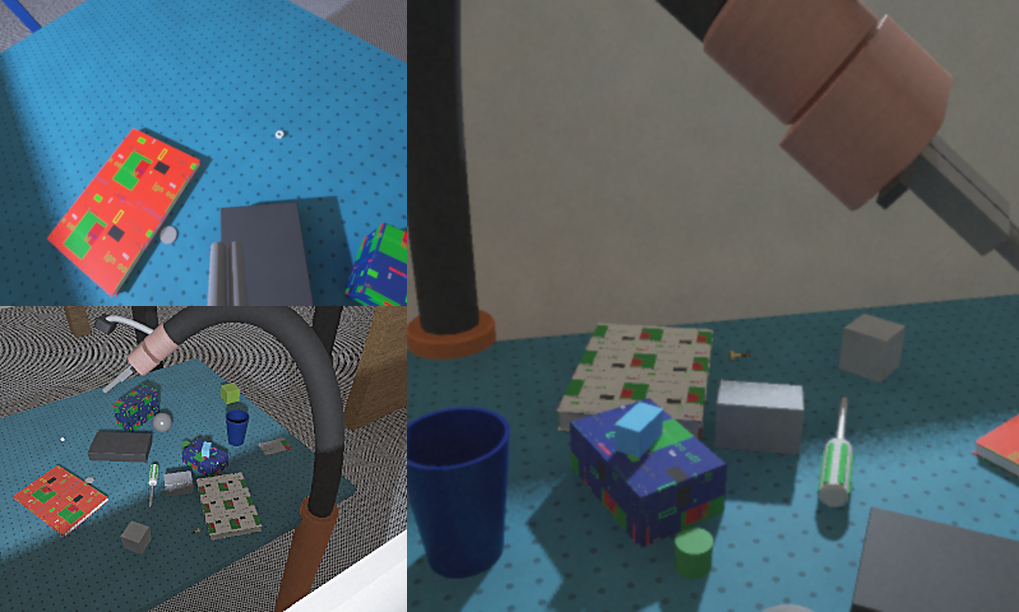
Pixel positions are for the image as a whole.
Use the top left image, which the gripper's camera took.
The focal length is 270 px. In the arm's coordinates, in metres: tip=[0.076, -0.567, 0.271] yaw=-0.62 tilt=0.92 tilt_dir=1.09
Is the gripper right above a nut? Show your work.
Nut: at (279, 136)
Going straight down, the gripper lands at: (258, 276)
Gap right in the image ≈ 0.043 m
Gap up in the image ≈ 0.186 m
Image right, in the arm's axes = (cos(yaw), sin(yaw)) = (cos(-0.62), sin(-0.62)) = (0.814, -0.581)
Image up, in the arm's axes = (-sin(yaw), cos(yaw)) = (0.581, 0.814)
Move = gap right * image right + gap up * image up = 0.043 * (0.814, -0.581) + 0.186 * (0.581, 0.814) = (0.143, 0.126) m
Target = tip + move = (0.076, -0.567) + (0.143, 0.126) = (0.219, -0.441) m
Distance to move = sqrt(0.143^2 + 0.126^2) = 0.191 m
Lined up (within 0.02 m)? 0.191 >= 0.02, so no
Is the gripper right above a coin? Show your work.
Coin: at (168, 235)
Going straight down, the gripper lands at: (258, 276)
Gap right in the image ≈ -0.120 m
Gap up in the image ≈ 0.054 m
Image right, in the arm's axes = (cos(yaw), sin(yaw)) = (cos(-0.62), sin(-0.62)) = (0.814, -0.581)
Image up, in the arm's axes = (-sin(yaw), cos(yaw)) = (0.581, 0.814)
Move = gap right * image right + gap up * image up = -0.120 * (0.814, -0.581) + 0.054 * (0.581, 0.814) = (-0.066, 0.114) m
Target = tip + move = (0.076, -0.567) + (-0.066, 0.114) = (0.010, -0.453) m
Distance to move = sqrt((-0.066)^2 + 0.114^2) = 0.132 m
Lined up (within 0.02 m)? 0.132 >= 0.02, so no
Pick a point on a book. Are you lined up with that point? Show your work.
Book: at (124, 209)
Going straight down, the gripper lands at: (258, 276)
Gap right in the image ≈ -0.187 m
Gap up in the image ≈ 0.091 m
Image right, in the arm's axes = (cos(yaw), sin(yaw)) = (cos(-0.62), sin(-0.62)) = (0.814, -0.581)
Image up, in the arm's axes = (-sin(yaw), cos(yaw)) = (0.581, 0.814)
Move = gap right * image right + gap up * image up = -0.187 * (0.814, -0.581) + 0.091 * (0.581, 0.814) = (-0.099, 0.183) m
Target = tip + move = (0.076, -0.567) + (-0.099, 0.183) = (-0.023, -0.384) m
Distance to move = sqrt((-0.099)^2 + 0.183^2) = 0.208 m
Lined up (within 0.02 m)? 0.208 >= 0.02, so no
